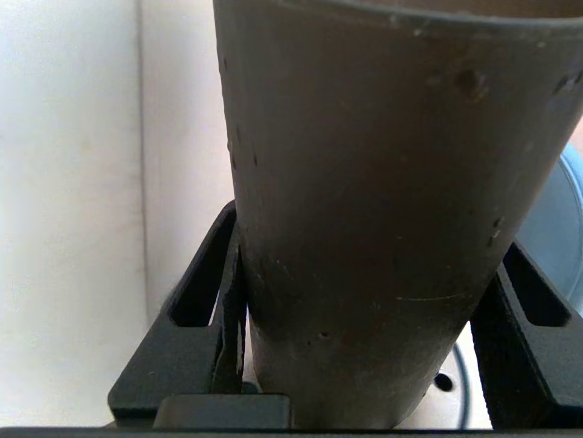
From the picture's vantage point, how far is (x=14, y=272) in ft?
0.40

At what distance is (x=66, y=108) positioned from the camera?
0.11m

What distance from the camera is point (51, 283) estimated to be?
12.9 cm

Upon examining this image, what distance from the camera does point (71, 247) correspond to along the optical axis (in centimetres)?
12.7

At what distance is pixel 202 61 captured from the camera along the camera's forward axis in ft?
0.43

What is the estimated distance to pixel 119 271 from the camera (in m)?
0.14

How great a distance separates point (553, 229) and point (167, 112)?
2.029 feet

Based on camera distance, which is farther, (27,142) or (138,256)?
(138,256)

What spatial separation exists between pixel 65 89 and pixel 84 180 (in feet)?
0.09

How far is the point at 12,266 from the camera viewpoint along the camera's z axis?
121 mm

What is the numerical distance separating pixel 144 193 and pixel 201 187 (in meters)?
0.03

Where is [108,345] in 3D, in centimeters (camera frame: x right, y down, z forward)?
(-6.9, 4.8, 15.2)

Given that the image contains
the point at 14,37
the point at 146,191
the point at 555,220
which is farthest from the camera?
the point at 555,220

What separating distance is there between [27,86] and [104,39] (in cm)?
2.2

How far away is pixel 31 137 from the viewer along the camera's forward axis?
10.6 centimetres

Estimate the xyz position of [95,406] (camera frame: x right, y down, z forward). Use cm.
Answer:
(-7.9, 7.6, 16.2)

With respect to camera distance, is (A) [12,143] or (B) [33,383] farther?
(B) [33,383]

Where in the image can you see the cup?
(399, 182)
